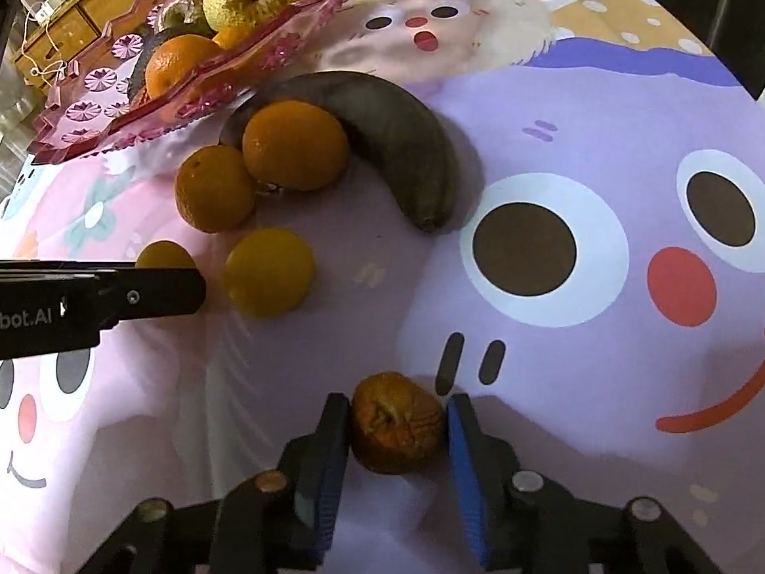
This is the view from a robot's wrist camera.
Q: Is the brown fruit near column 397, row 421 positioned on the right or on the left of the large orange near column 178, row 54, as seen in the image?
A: Right
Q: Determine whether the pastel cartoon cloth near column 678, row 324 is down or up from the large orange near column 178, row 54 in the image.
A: Down
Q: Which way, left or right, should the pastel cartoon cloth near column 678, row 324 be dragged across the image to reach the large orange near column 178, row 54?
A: Left
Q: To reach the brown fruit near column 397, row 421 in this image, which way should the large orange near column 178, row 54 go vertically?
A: Down
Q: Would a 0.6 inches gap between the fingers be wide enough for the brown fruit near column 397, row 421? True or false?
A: False
